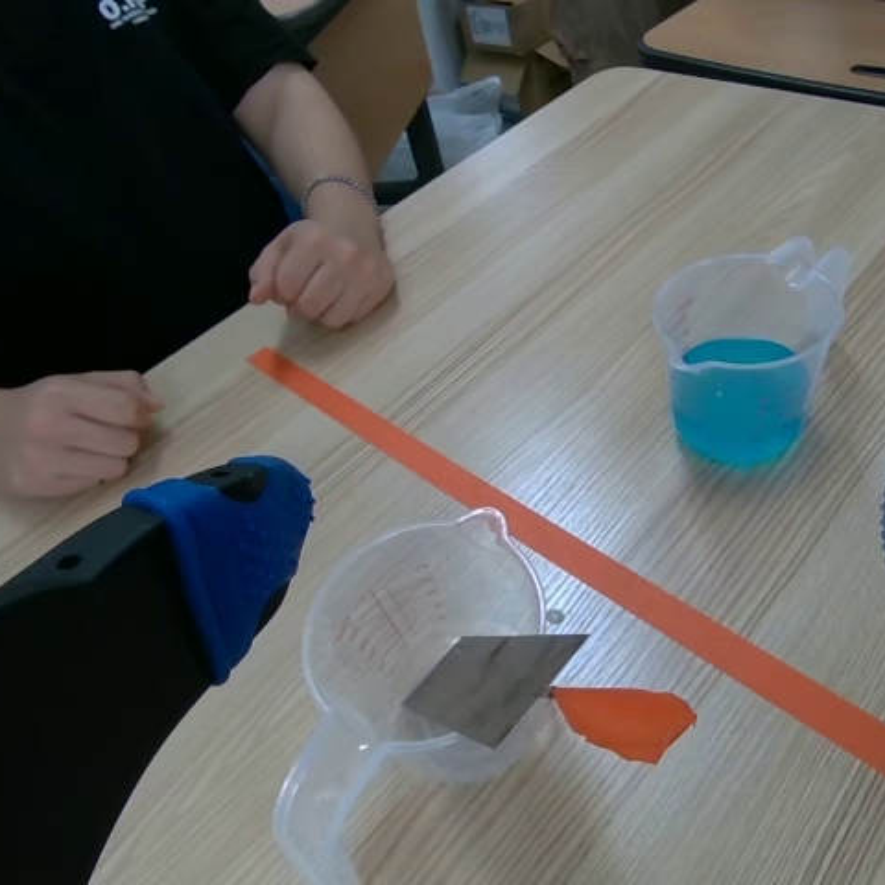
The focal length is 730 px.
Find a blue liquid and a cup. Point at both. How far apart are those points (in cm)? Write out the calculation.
Blue liquid: pixel (742, 415), depth ~ 36.7 cm
Cup: pixel (745, 323), depth ~ 42.3 cm
Difference in the image plane ~ 6.0 cm
Depth difference = 42.3 - 36.7 = 5.6 cm
Straight-line distance = sqrt(difference in the image plane**2 + depth difference**2) = sqrt(6.0**2 + 5.6**2) = 8.2 cm
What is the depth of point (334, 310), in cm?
52.4
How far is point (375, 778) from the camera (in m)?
0.324
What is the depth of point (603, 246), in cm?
56.8
